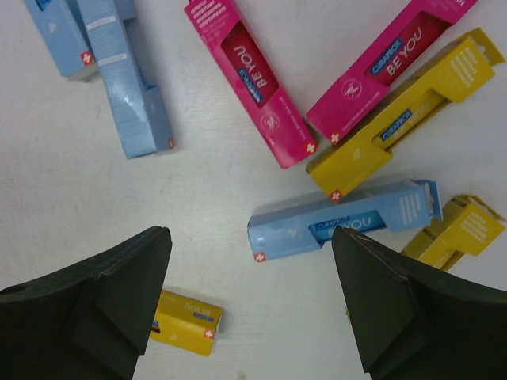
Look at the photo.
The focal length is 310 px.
Sideways adjustment for the magenta carton at (421, 23)? Roughly is fine. Use a full sentence.
The off-center distance of the magenta carton at (421, 23) from the gripper centerline is 14 cm to the right.
Fingertip proximity: the yellow toothpaste at (460, 69) or the blue carton at (400, 206)? Use a full sentence.
Out of the yellow toothpaste at (460, 69) and the blue carton at (400, 206), the TCP is closer to the blue carton.
